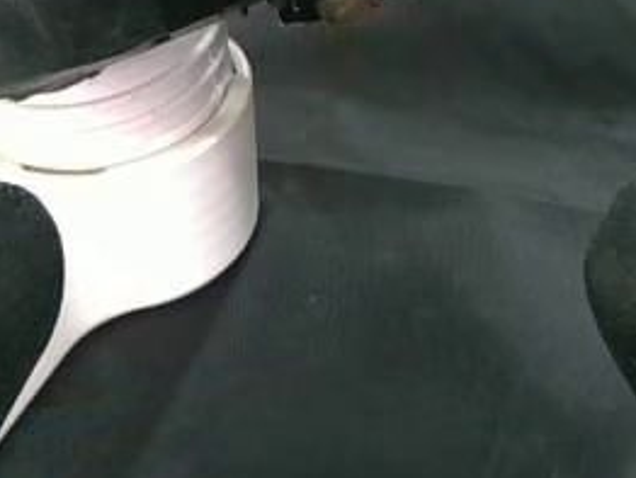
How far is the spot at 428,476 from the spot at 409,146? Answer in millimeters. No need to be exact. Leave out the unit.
87
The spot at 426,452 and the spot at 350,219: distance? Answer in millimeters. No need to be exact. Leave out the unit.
60
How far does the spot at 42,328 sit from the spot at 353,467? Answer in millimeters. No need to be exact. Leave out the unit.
91
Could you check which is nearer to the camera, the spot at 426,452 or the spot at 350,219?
spot at 426,452
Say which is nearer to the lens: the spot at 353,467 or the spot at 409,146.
spot at 353,467
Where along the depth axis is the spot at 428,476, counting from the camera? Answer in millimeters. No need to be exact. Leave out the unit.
175
